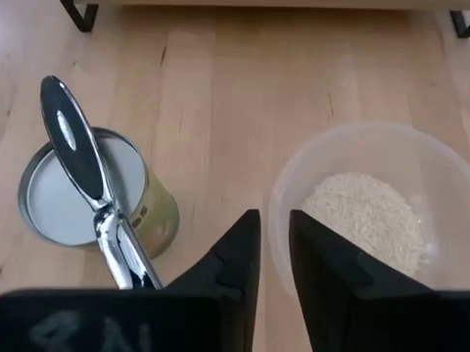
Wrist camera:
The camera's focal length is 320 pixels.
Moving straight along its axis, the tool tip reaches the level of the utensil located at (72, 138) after 0.064 meters.
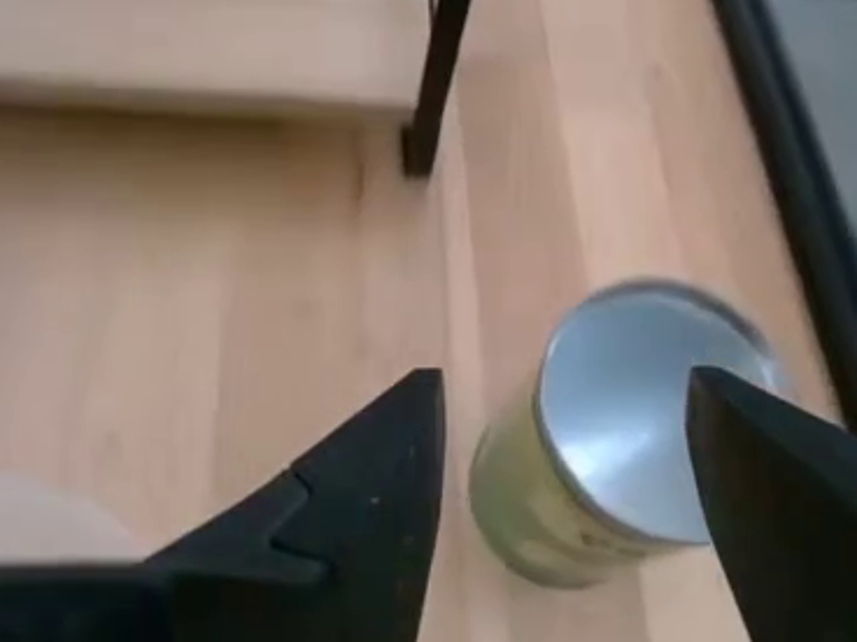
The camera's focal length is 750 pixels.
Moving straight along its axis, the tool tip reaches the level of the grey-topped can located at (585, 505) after 0.049 meters.
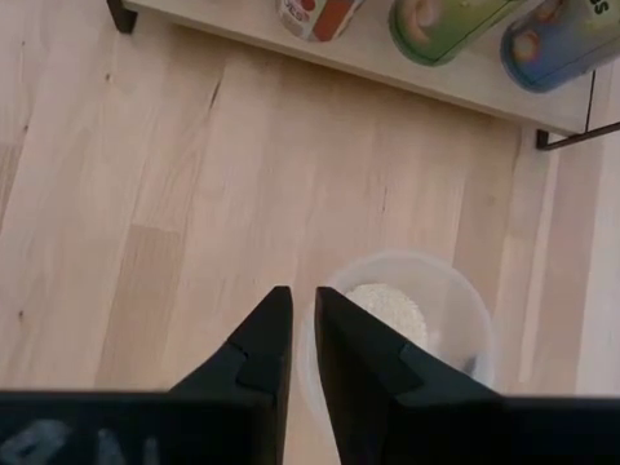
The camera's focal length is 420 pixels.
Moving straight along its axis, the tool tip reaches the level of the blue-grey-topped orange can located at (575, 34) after 0.223 meters.
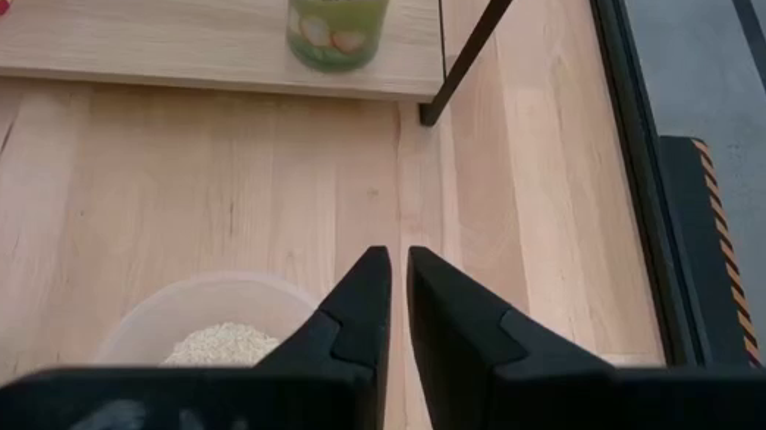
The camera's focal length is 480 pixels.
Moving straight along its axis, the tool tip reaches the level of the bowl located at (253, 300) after 0.156 meters.
